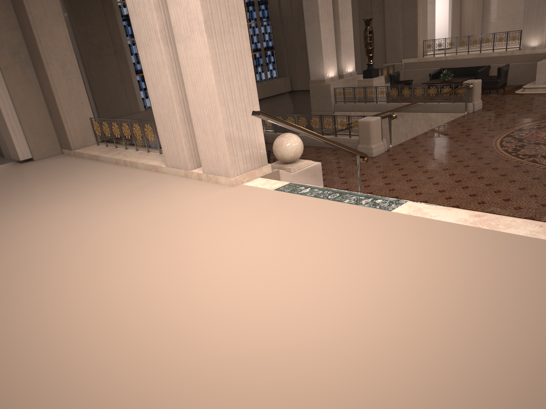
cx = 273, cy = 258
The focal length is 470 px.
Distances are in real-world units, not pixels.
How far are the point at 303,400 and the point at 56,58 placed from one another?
999cm

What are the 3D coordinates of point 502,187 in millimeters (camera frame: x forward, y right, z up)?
(7742, 3783, 1166)

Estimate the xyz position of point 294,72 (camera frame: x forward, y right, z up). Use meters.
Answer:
(23.74, 1.06, 9.42)

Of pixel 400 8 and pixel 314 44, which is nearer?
pixel 314 44

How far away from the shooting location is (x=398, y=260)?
3924 mm

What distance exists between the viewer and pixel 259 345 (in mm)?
3134

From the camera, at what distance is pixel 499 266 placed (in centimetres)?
362

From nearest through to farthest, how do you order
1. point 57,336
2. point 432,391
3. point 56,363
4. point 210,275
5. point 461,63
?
point 432,391 → point 56,363 → point 57,336 → point 210,275 → point 461,63

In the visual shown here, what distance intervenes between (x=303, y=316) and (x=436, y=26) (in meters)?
22.5

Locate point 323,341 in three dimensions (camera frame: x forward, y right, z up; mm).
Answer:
(3076, 333, -542)

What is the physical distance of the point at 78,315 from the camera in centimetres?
386

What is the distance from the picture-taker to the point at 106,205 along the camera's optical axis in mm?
6625

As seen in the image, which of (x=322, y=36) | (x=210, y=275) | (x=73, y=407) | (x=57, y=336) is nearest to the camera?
(x=73, y=407)

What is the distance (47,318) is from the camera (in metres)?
3.89

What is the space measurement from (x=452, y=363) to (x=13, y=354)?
3046 mm

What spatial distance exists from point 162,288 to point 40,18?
27.4 feet

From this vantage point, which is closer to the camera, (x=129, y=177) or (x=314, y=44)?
(x=129, y=177)

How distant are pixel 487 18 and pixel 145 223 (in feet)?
72.6

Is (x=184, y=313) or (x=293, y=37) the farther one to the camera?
(x=293, y=37)

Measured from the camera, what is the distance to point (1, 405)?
2956 millimetres

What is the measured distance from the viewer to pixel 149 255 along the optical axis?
479 cm

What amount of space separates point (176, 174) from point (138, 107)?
514 inches

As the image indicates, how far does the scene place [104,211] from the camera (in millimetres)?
6387
